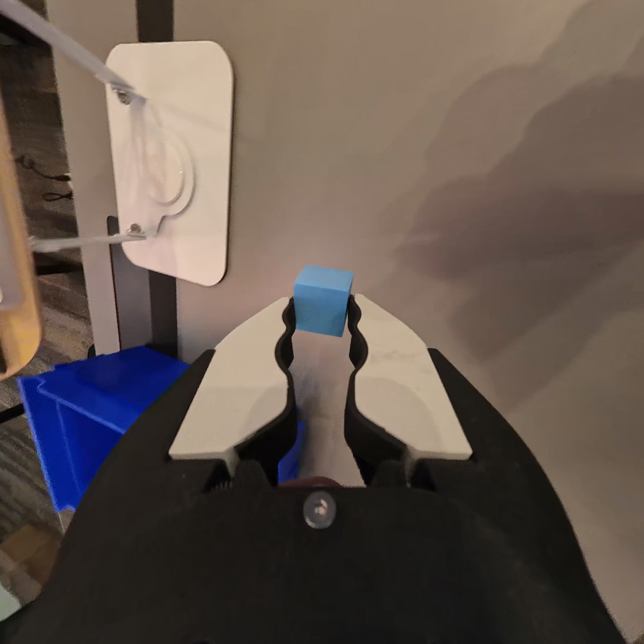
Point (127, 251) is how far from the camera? About 14.1 in
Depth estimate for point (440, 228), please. About 8.8 in
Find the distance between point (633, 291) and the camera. About 7.5 in
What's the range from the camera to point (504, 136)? About 7.6 in
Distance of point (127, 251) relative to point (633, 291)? About 20.1 in
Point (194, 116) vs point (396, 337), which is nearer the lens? Point (396, 337)
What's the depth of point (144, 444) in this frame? About 2.5 in
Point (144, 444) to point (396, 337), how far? About 3.2 in
